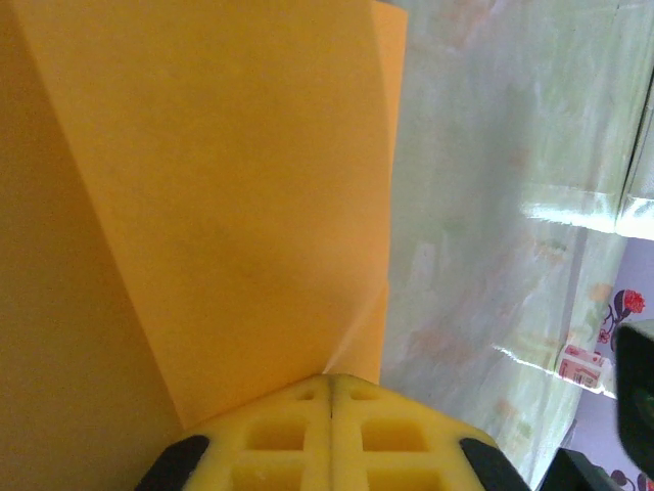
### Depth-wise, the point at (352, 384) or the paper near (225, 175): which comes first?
Pretty sure it's the paper near (225, 175).

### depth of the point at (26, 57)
The point at (26, 57) sits about 42 mm away.

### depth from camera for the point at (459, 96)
About 109 mm.

